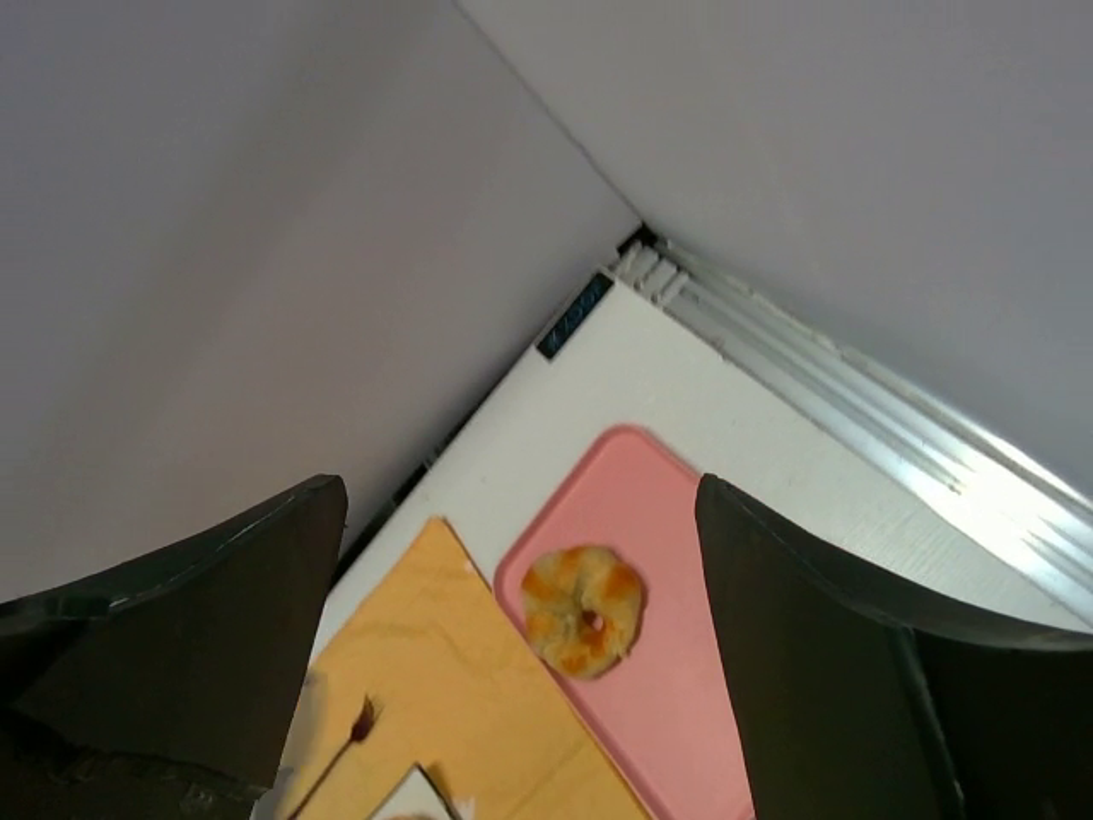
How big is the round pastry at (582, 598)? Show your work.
Physical span ~ 10.8 cm
Endpoints: (577, 548), (592, 677)
Span in the image = sqrt((592 - 577)**2 + (677 - 548)**2) = 130 px
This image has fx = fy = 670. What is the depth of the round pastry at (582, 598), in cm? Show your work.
Distance from the camera = focal length * physical span / span in the image = 670 * 10.8 / 130 = 55.7 cm
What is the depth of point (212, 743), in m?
0.091
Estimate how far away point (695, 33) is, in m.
0.308
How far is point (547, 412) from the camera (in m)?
0.708
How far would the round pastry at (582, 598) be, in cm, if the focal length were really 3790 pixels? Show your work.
Distance from the camera = focal length * physical span / span in the image = 3790 * 10.8 / 130 = 314.9 cm
